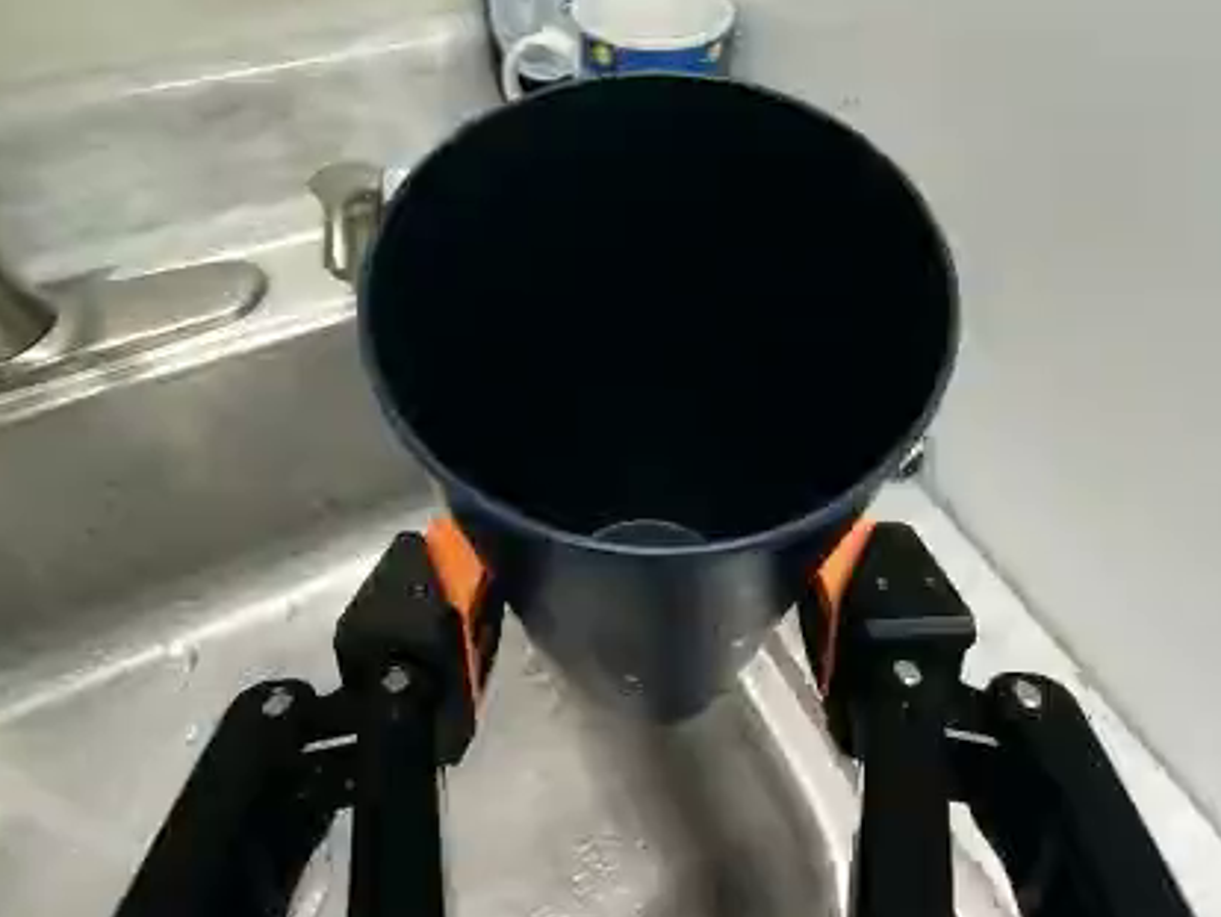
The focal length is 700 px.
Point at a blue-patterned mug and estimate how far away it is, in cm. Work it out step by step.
Location: (638, 19)
Edge pixels: (515, 43), (735, 18)
Apparent size = √((735 − 515)² + (43 − 18)²) = 221 px
True size ≈ 12.0 cm
Depth = focal length × true size ÷ apparent size = 700 × 12.0 ÷ 221 = 38.0 cm
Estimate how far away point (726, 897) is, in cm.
36.7
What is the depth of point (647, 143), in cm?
13.0
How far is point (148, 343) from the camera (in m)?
0.391
